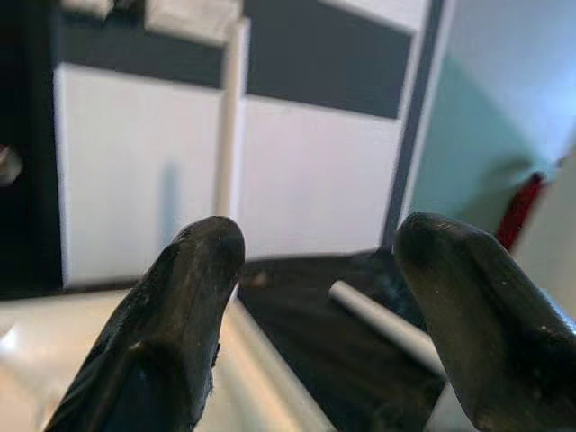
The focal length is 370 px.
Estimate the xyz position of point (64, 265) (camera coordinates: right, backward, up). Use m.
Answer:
(-0.367, -0.595, -0.085)

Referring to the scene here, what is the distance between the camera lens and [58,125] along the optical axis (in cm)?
54.4

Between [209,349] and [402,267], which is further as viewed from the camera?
[402,267]

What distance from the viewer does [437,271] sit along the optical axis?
0.08m

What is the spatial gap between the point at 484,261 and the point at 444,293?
12 mm

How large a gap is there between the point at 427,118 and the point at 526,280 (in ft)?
3.41

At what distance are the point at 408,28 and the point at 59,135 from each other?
79.2 cm

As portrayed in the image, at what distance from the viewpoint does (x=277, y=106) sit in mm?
744

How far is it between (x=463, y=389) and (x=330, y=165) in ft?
2.61

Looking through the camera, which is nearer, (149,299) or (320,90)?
(149,299)

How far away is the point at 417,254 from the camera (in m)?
0.09

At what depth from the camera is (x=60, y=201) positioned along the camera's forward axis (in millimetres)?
572

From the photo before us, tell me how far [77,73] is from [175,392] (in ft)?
1.99

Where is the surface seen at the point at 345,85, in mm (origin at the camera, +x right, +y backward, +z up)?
(125, -824, 288)

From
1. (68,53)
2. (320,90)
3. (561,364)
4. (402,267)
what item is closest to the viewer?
(561,364)

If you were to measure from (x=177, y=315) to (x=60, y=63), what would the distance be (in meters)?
0.60

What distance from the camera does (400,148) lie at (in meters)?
0.97

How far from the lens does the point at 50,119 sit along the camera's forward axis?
53.6 centimetres

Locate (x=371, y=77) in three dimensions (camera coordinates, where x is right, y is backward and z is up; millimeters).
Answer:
(191, -858, 317)

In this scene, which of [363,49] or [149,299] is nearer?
[149,299]

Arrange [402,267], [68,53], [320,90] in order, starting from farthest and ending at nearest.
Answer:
1. [320,90]
2. [68,53]
3. [402,267]

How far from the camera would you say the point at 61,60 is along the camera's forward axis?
0.52 metres

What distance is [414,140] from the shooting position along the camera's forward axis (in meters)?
1.00
